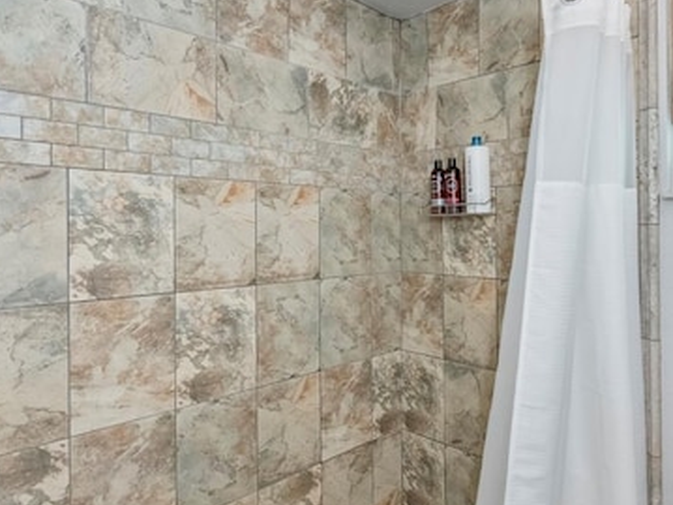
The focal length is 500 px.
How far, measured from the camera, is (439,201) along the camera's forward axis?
1.56 metres

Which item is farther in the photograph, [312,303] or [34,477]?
[312,303]

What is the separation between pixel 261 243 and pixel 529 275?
755 mm

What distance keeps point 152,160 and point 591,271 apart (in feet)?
3.56

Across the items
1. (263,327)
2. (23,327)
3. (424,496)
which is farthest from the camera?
(424,496)

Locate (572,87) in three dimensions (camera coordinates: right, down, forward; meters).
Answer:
(0.56, -0.39, 1.08)

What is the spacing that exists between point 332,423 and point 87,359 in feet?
2.43

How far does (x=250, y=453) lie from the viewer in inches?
57.0

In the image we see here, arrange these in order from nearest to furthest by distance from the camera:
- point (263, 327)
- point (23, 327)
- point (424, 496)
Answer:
point (23, 327) < point (263, 327) < point (424, 496)

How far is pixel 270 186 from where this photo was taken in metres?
1.48

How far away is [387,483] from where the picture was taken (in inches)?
69.9

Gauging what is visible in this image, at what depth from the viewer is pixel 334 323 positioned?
163cm

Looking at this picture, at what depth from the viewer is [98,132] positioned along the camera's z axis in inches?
47.8

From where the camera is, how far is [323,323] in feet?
5.26

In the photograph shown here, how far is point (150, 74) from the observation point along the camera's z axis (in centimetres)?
128

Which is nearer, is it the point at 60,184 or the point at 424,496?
the point at 60,184

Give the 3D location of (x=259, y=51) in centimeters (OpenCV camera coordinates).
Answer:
(-20, -57, 146)

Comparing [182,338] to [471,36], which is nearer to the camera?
[182,338]

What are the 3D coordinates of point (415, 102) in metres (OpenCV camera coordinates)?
(0.30, -0.54, 1.75)

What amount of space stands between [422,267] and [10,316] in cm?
112

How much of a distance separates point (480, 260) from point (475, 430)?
0.56m

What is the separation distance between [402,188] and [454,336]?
22.2 inches

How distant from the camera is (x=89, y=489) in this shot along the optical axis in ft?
4.02
